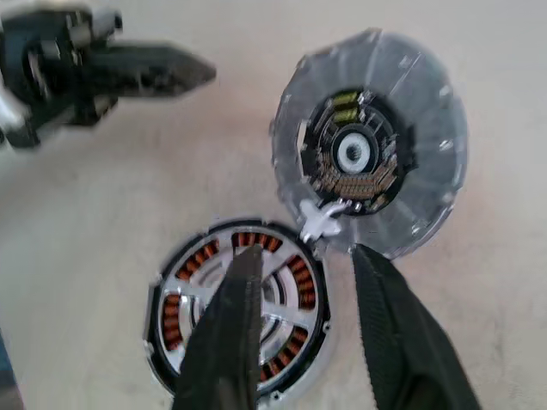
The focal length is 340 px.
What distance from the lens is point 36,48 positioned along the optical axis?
16.1 centimetres

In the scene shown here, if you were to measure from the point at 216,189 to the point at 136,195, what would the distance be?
67mm

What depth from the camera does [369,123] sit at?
0.432ft

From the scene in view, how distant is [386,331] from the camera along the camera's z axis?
0.071 m

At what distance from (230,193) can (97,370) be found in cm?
13.2

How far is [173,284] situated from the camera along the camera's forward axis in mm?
176

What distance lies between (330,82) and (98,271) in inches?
7.58

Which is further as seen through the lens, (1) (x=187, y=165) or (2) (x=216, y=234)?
(1) (x=187, y=165)

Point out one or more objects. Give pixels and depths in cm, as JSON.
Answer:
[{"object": "spoked rotor", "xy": [290, 315], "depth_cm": 15.5}]

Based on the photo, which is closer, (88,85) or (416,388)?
(416,388)

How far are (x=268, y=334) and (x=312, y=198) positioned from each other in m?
0.065

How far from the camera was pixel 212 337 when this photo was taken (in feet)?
0.213

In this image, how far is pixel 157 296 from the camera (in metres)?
0.176

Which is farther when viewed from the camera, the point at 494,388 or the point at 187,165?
the point at 187,165

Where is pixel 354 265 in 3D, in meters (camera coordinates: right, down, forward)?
(0.024, 0.018, 0.100)

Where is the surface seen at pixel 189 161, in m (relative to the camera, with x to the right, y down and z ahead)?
(-0.066, -0.034, 0.264)

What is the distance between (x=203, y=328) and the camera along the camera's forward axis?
6.8cm

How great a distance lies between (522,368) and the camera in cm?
14.1
